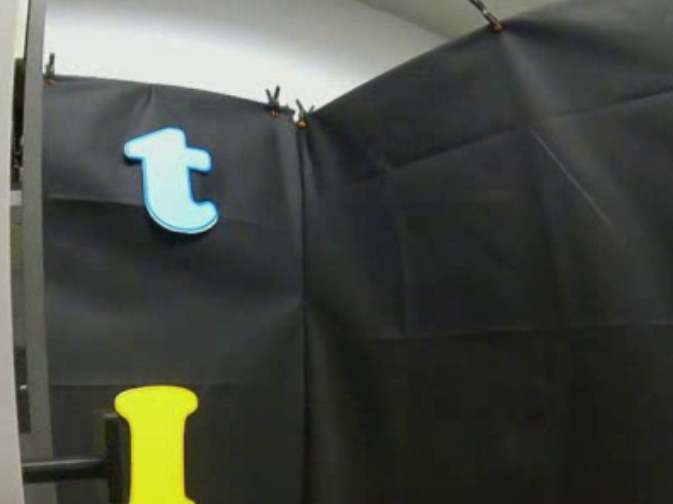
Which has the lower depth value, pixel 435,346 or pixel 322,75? pixel 435,346
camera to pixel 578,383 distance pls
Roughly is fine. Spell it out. seventy-five centimetres
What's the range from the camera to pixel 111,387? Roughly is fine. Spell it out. ninety-six centimetres
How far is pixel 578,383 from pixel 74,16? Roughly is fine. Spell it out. one hundred forty-five centimetres
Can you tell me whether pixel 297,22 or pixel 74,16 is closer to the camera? pixel 74,16
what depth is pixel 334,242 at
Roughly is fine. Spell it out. one hundred twenty-six centimetres
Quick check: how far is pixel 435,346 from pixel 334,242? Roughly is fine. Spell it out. thirty-nine centimetres
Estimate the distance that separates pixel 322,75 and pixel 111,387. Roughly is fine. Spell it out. one hundred twenty-three centimetres
